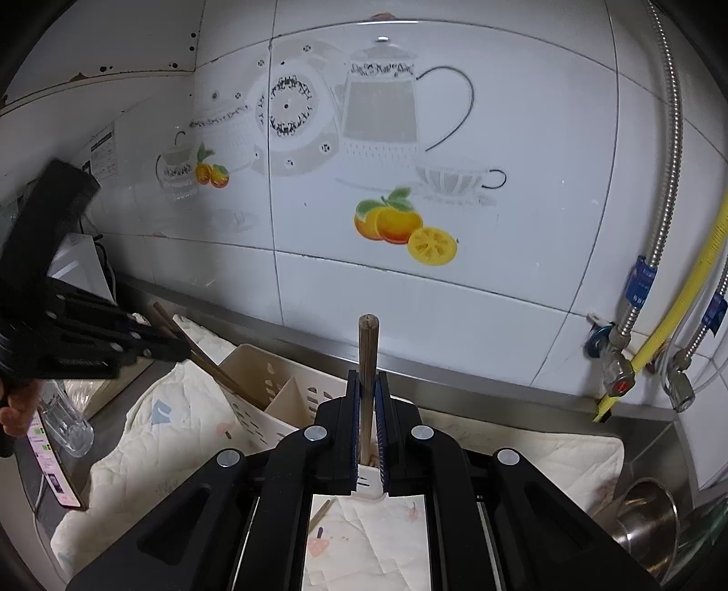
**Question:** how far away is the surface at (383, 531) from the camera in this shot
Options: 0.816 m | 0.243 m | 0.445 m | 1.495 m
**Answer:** 0.243 m

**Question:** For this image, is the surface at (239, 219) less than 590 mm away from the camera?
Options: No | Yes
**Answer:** Yes

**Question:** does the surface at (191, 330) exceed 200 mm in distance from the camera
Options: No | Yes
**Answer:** Yes

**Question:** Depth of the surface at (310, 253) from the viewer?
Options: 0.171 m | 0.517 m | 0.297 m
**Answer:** 0.297 m

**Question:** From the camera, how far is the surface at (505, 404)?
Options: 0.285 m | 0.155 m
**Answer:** 0.285 m

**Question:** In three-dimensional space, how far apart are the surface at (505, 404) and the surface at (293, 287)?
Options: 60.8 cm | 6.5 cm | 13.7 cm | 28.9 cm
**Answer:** 28.9 cm

